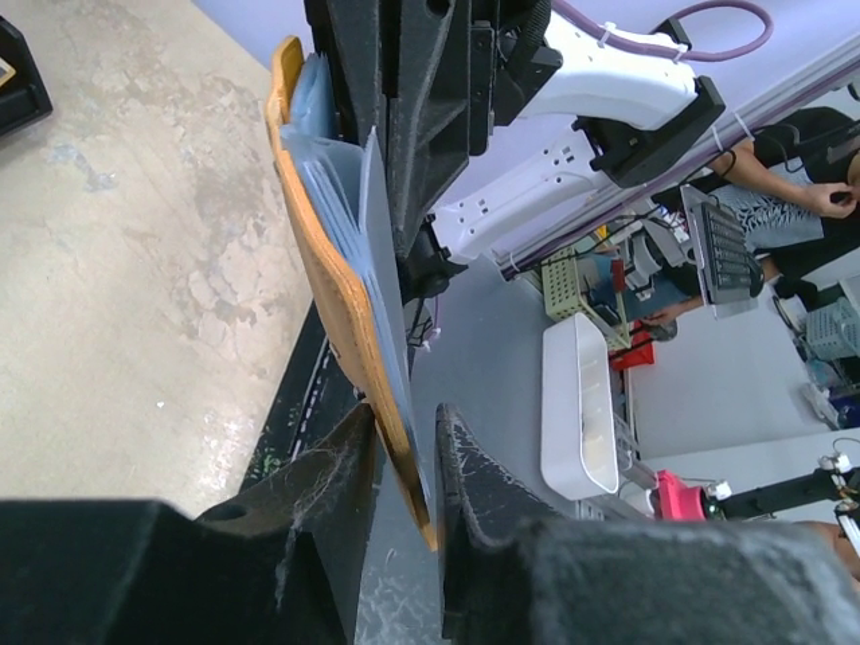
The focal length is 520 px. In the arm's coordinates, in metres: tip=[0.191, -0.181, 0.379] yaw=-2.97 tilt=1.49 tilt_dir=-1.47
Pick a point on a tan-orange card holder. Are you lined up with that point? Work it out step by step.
Tan-orange card holder: at (359, 335)
Spot straight below the gripper: (68, 590)
Error right in the image ≈ -0.034 m (measured in the arm's xy plane; from this camera angle, the point appears right of the landing spot)
Error up in the image ≈ 0.000 m
Image right, in the arm's axes = (cos(yaw), sin(yaw)) = (cos(-2.97), sin(-2.97)) = (-0.985, -0.171)
Image up, in the arm's axes = (-sin(yaw), cos(yaw)) = (0.171, -0.985)
Move = error right × image right + error up × image up = -0.034 × (-0.985, -0.171) + 0.000 × (0.171, -0.985) = (0.033, 0.006) m
Goal = tip + move = (0.191, -0.181) + (0.033, 0.006) = (0.224, -0.175) m
Distance to move = √(0.033² + 0.006²) = 0.034 m
Lined up (within 0.02 m)? 0.034 ≥ 0.02, so no
